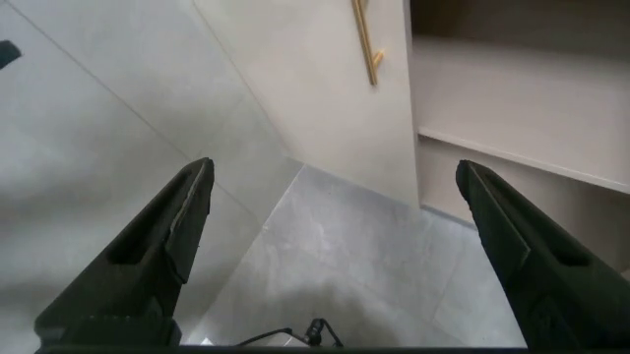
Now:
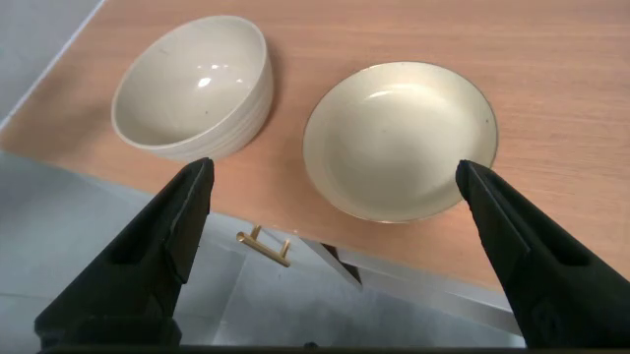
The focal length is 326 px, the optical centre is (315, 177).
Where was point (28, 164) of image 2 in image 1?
out of view
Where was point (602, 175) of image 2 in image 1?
out of view
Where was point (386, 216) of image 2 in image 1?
out of view
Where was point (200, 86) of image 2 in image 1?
out of view
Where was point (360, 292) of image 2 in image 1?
[411, 213]
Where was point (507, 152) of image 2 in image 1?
out of view
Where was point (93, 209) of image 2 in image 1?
[185, 21]
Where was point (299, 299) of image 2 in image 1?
[345, 212]
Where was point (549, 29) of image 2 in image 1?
out of view
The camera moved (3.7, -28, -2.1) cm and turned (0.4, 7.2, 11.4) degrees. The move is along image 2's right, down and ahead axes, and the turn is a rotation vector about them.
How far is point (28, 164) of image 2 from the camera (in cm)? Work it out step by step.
In image 1: out of view, so can't triangulate
Depth ≈ 47.9 cm
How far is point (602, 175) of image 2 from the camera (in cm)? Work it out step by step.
In image 1: out of view, so can't triangulate
Depth ≈ 25.0 cm
